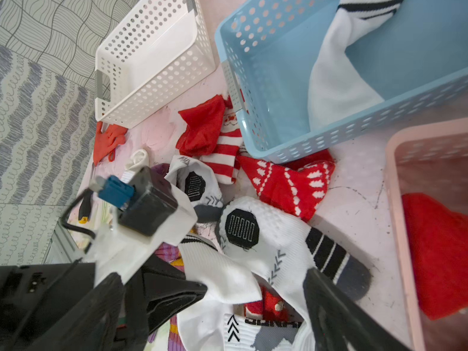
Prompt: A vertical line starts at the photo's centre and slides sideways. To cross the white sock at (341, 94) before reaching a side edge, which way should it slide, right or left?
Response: right

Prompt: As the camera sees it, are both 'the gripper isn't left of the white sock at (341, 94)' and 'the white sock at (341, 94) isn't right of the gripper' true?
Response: no

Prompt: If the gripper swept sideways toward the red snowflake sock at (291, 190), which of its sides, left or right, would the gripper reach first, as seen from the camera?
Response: left

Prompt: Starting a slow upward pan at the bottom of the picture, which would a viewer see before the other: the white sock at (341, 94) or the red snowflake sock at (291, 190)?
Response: the red snowflake sock

